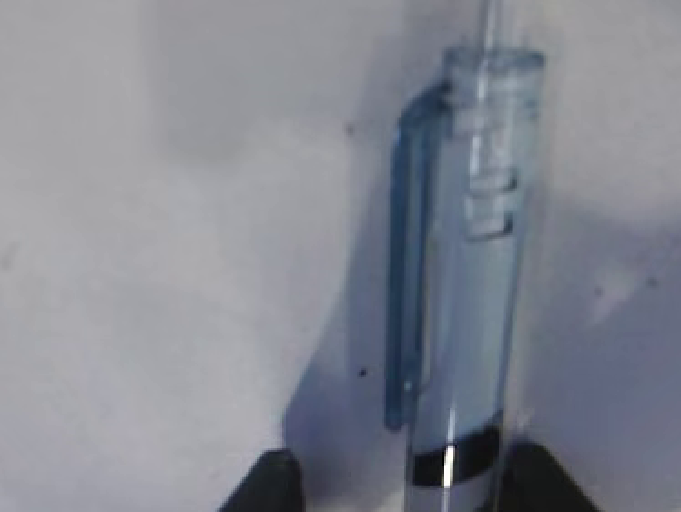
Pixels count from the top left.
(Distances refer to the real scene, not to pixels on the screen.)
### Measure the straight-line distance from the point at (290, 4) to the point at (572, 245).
42mm.

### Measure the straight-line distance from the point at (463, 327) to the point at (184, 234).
38mm.

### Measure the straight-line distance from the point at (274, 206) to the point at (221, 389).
27mm.

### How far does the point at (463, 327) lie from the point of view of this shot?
100mm.

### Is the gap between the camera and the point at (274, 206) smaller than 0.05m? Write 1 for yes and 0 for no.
0

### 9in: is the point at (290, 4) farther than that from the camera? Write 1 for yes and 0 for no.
0

